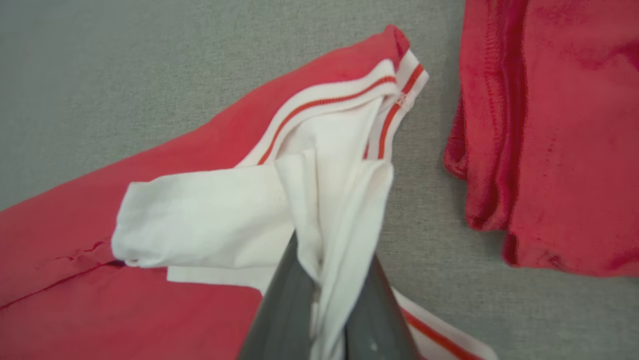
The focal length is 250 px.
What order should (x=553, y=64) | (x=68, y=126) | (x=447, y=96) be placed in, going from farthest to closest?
(x=68, y=126)
(x=447, y=96)
(x=553, y=64)

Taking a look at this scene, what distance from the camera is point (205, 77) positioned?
7.33 inches

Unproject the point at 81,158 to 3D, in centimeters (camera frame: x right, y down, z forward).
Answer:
(-19.8, -1.7, 20.1)

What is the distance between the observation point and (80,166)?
0.200 m

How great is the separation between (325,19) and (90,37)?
0.803 ft

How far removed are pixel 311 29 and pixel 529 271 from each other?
19.9 centimetres

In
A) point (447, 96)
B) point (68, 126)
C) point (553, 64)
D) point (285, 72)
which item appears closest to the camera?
point (553, 64)

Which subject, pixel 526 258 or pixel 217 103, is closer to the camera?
pixel 526 258

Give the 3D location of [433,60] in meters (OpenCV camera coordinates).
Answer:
(0.072, -0.073, 0.152)

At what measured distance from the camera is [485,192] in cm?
11.3

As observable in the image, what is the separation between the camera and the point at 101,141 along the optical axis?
0.651 ft

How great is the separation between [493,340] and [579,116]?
0.113 m

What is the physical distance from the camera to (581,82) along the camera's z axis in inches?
3.84

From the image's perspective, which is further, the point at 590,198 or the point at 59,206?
the point at 59,206

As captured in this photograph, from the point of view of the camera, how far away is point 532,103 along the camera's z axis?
0.311 feet

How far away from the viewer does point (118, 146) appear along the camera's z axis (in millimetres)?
193

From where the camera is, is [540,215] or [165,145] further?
[165,145]

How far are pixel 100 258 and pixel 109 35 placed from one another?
211 millimetres

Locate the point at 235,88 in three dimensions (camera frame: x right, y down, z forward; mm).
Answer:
(-59, -65, 178)

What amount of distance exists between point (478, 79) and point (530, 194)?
58 mm

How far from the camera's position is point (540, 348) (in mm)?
117

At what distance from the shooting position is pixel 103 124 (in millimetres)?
202

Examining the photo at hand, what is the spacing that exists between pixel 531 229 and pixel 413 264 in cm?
5.7
